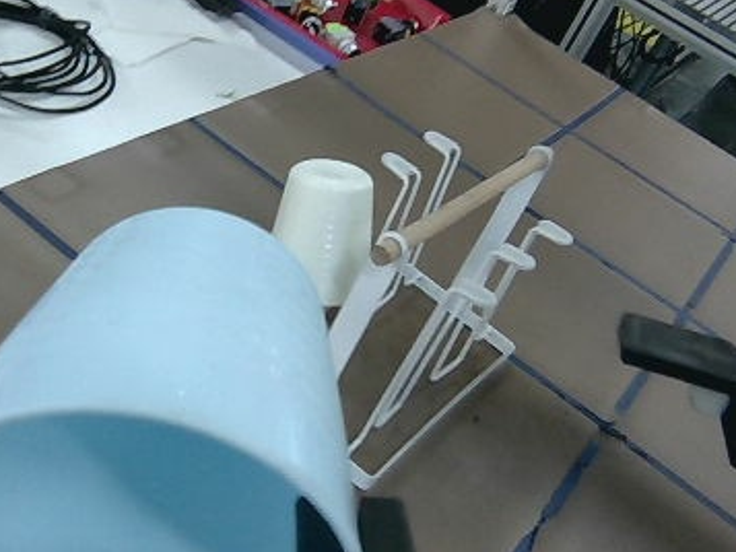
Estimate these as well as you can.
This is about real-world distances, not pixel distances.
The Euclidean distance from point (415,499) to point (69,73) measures 62.0 cm.
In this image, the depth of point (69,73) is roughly 101.2 cm.
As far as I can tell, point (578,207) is 107.6 cm from the camera.
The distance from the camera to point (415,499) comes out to 67.3 cm.
